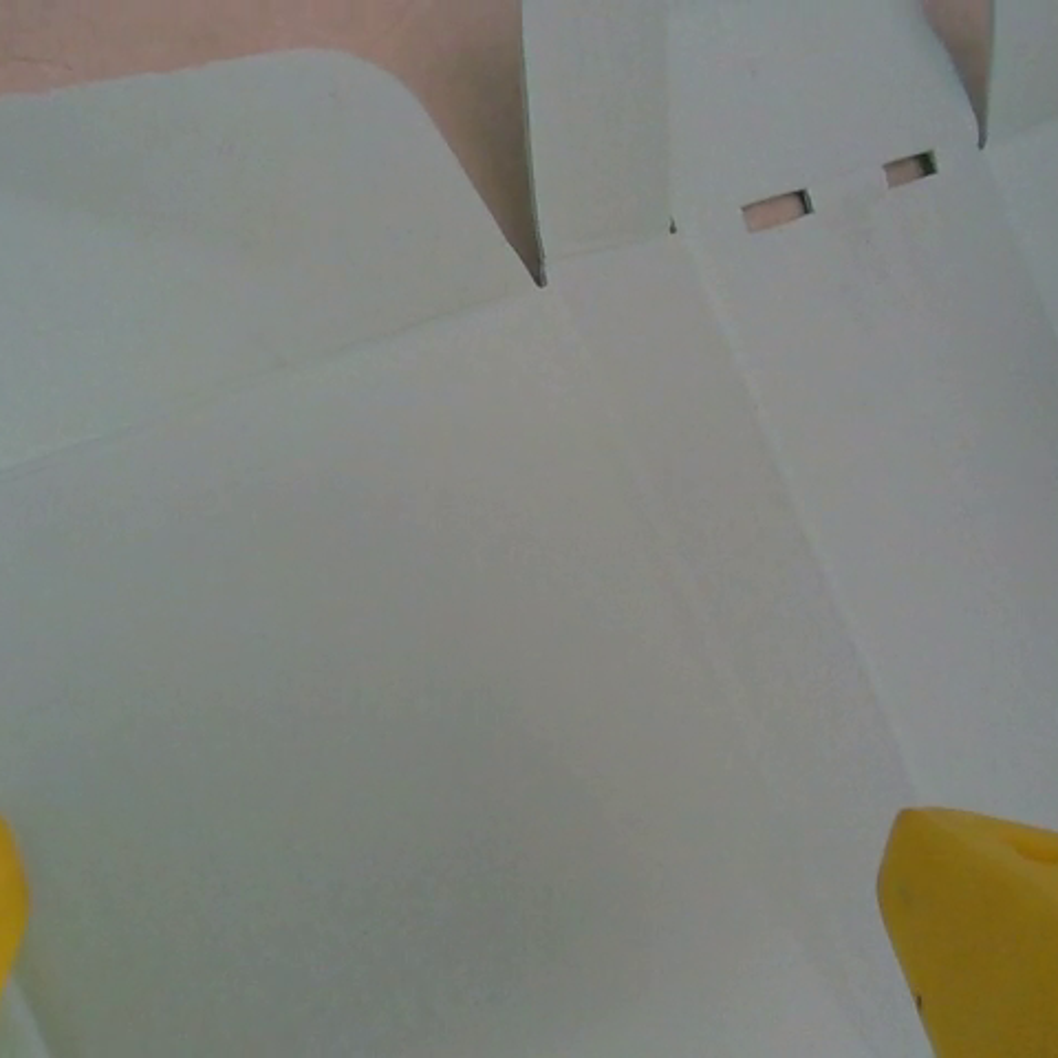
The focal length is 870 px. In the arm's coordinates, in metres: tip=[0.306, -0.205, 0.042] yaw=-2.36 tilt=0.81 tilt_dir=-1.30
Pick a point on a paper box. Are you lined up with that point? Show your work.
Paper box: pixel (448, 655)
Spot straight below the gripper: (359, 836)
Offset right in the picture ≈ 0.013 m
Offset up in the picture ≈ 0.024 m
Picture right, in the arm's axes = (cos(yaw), sin(yaw)) = (cos(-2.36), sin(-2.36)) = (-0.710, -0.704)
Picture up, in the arm's axes = (-sin(yaw), cos(yaw)) = (0.704, -0.710)
Move = offset right × picture right + offset up × picture up = 0.013 × (-0.710, -0.704) + 0.024 × (0.704, -0.710) = (0.008, -0.026) m
New position = tip + move = (0.306, -0.205) + (0.008, -0.026) = (0.314, -0.231) m
Length of the move = √(0.008² + (-0.026)²) = 0.027 m
Lined up (within 0.02 m)? 0.027 ≥ 0.02, so no
